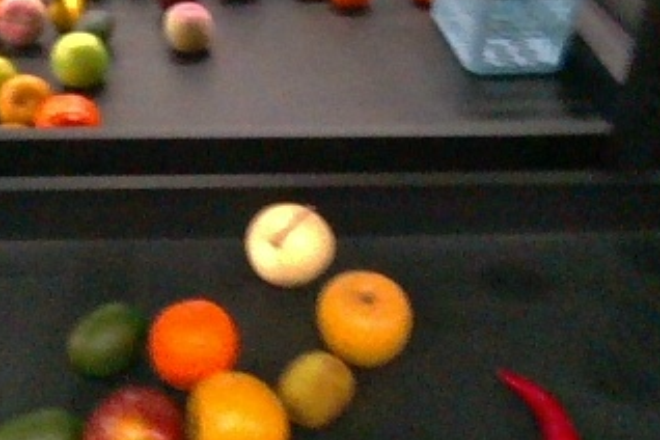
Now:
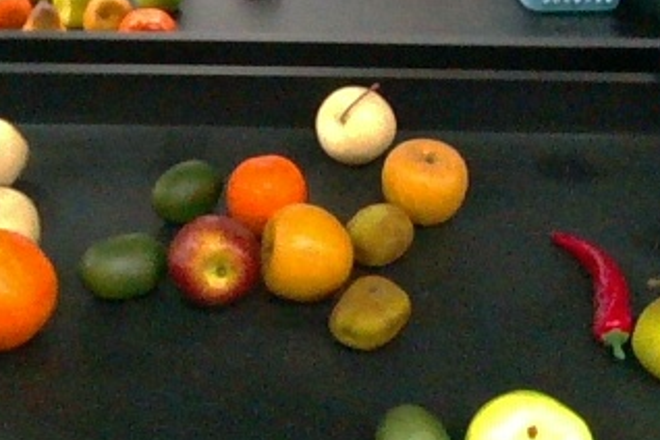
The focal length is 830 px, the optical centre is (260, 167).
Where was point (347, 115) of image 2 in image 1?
[280, 238]
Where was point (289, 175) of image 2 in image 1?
[217, 325]
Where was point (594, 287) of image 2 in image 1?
out of view
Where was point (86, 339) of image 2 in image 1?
out of view
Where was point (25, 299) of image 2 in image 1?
out of view
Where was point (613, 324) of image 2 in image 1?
out of view
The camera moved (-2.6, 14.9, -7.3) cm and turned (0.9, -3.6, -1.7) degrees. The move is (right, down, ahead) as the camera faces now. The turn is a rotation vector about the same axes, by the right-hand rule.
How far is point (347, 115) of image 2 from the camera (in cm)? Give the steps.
In image 1: (280, 238)
Lens distortion: small
Without the rotation = (280, 238) rotated by (-0.9, 3.6, 1.7) degrees = (330, 253)
Disparity in y = 253 - 115 = 138 px
Pixels from centre = 253 - 167 = 86 px
Depth = (focal length * move down - pixels from centre * move ahead) / disparity = (830 * 14.9 - 86 * (-7.3)) / 138 = (12367 - (-627.8)) / 138 = 12994.8 / 138 = 94.2 cm
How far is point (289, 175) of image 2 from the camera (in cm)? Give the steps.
In image 1: (217, 325)
Lens distortion: small
Without the rotation = (217, 325) rotated by (-0.9, 3.6, 1.7) degrees = (264, 338)
Disparity in y = 338 - 175 = 163 px
Pixels from centre = 338 - 167 = 171 px
Depth = (focal length * move down - pixels from centre * move ahead) / disparity = (830 * 14.9 - 171 * (-7.3)) / 163 = (12367 - (-1248.3)) / 163 = 13615.3 / 163 = 83.5 cm
